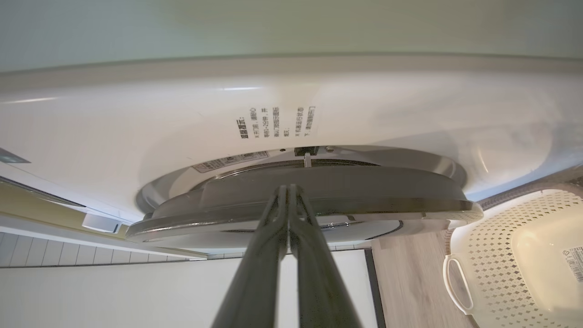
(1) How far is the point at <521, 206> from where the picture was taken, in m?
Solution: Depth: 0.345 metres.
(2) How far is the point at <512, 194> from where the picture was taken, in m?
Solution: Depth: 0.328 metres.
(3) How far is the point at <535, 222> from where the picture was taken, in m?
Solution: Depth: 0.387 metres.
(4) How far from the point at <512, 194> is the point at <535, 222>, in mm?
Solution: 137 millimetres or so.
